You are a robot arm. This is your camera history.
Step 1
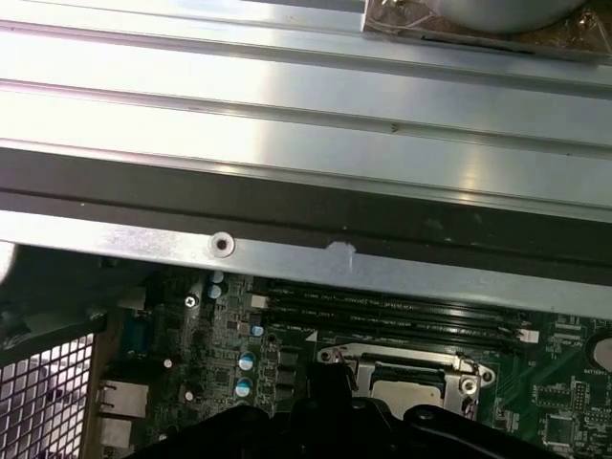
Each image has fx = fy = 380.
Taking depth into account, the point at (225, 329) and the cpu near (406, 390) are 10.8 cm apart.
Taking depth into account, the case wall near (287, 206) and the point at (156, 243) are 2.7 cm apart.
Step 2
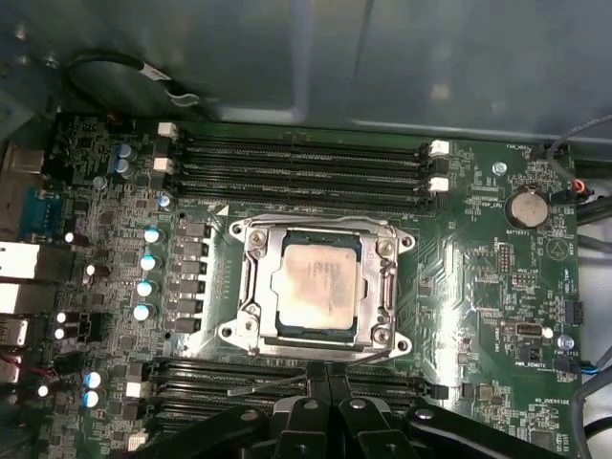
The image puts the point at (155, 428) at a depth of 19.1 cm.
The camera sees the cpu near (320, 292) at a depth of 19.8 cm.
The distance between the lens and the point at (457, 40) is 14.1 cm.
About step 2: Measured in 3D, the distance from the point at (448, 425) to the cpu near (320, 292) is 10.2 cm.
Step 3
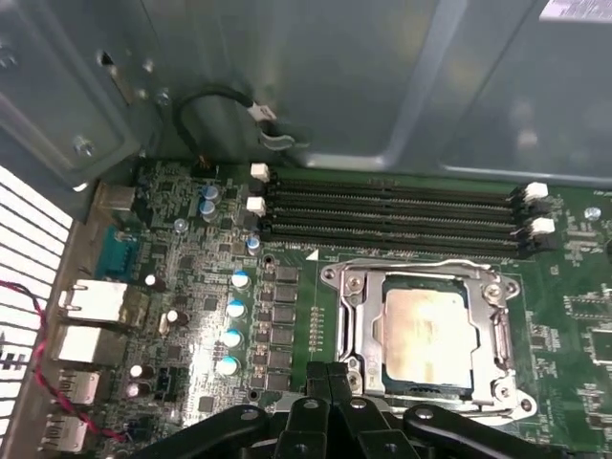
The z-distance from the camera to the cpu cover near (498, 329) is 18.1 cm.
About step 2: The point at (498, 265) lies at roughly 20.8 cm from the camera.
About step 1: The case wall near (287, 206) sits 7.3 cm from the camera.
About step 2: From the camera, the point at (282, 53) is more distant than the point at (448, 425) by 5.7 cm.
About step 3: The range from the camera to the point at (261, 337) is 18.3 cm.
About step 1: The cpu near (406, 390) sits 21.0 cm from the camera.
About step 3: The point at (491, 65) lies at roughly 14.5 cm from the camera.
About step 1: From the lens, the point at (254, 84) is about 24.8 cm away.
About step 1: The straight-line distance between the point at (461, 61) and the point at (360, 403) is 22.9 cm.
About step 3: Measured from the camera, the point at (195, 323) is 18.7 cm away.
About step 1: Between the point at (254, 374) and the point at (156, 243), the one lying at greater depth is the point at (254, 374).
